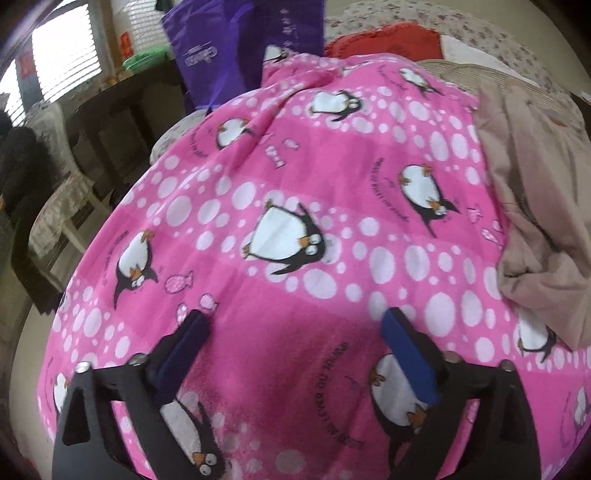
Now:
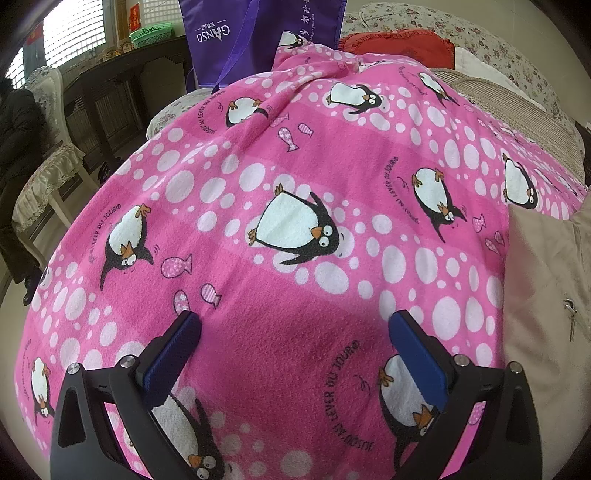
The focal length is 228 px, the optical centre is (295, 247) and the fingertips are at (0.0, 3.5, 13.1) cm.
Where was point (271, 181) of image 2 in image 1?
[261, 197]
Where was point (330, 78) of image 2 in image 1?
[312, 88]
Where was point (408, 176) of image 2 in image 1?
[395, 175]
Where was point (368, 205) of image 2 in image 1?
[354, 210]
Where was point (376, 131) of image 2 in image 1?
[360, 135]
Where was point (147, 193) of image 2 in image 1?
[151, 219]
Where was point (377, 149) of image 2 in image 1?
[362, 153]
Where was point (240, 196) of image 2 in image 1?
[234, 215]
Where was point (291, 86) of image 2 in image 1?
[274, 102]
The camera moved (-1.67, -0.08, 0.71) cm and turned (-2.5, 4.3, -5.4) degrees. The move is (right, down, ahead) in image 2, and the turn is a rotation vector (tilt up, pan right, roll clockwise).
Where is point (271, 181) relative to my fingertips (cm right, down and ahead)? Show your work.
In image 1: (261, 197)
Lens distortion: small
Without the rotation = (261, 197) rotated by (2.5, -4.3, 5.4) degrees = (248, 182)
Disparity in x = 248 - 271 = -23 px
Pixels from centre = 248 - 295 = -47 px
Depth = (focal length * move right - pixels from centre * move ahead) / disparity = (228 * (-1.67) - (-47) * 0.71) / (-23) = (-380.76 - (-33.37)) / (-23) = -347.39 / (-23) = 15.1 cm
Right of the camera: about -1.7 cm
Down from the camera: about -4.6 cm
Offset = (right, down, depth) - fingertips = (-1.7, -4.6, 15.1) - (0.0, 3.5, 13.1) = (-1.7, -8.1, 2.0) cm
Would the fingertips close on that exact spot? no
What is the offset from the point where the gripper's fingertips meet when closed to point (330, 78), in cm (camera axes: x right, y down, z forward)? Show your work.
In image 1: (312, 88)
Lens distortion: too large to triangulate
Depth: about 19.3 cm
Right of the camera: about 3.8 cm
Down from the camera: about -18.3 cm
Offset = (right, down, depth) - fingertips = (3.8, -18.3, 19.3) - (0.0, 3.5, 13.1) = (3.8, -21.8, 6.2) cm
Would the fingertips close on that exact spot? no
